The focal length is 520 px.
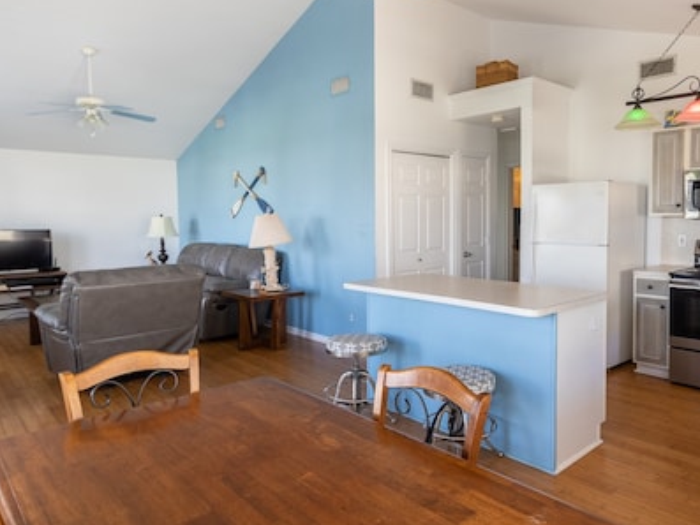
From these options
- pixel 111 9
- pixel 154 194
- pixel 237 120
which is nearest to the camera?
pixel 111 9

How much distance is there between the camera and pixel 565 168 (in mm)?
5218

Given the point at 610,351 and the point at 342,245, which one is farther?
the point at 342,245

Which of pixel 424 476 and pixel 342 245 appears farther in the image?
pixel 342 245

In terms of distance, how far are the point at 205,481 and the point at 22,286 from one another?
725cm

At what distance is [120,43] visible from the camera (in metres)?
5.99

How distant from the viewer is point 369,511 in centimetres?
117

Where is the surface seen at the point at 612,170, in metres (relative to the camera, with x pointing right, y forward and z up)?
(2.67, 4.92, 0.94)

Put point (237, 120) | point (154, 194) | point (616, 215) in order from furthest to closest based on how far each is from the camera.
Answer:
1. point (154, 194)
2. point (237, 120)
3. point (616, 215)

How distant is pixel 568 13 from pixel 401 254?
284 cm

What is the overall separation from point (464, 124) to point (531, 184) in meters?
1.33

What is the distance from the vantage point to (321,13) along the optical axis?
5.64 m

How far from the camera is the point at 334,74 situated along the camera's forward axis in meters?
5.48

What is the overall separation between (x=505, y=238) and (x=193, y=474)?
569 centimetres

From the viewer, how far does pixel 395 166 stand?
17.1 feet

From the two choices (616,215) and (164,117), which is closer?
(616,215)

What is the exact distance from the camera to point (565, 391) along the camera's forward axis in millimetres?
2765

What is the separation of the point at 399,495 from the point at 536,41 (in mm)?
5580

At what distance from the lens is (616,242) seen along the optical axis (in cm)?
431

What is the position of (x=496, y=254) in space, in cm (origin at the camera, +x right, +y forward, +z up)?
(187, 641, 11)

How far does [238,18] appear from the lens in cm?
600

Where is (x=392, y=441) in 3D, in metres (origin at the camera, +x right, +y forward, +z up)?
(0.13, 1.51, -0.50)

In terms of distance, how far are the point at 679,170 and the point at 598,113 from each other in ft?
3.69
